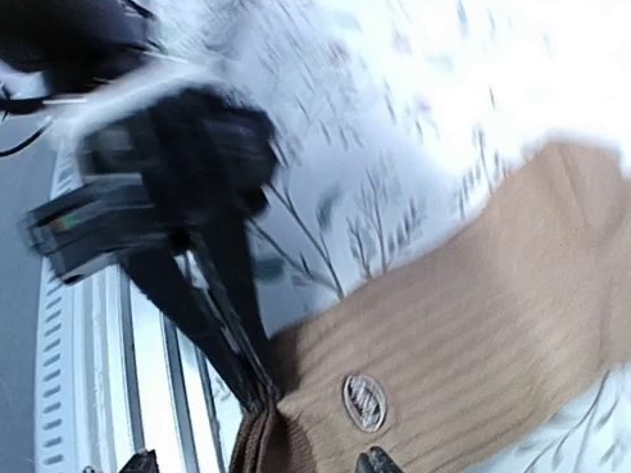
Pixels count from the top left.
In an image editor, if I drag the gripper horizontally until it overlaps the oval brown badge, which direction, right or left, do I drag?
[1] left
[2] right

[2] right

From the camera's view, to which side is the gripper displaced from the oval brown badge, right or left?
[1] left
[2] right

[1] left

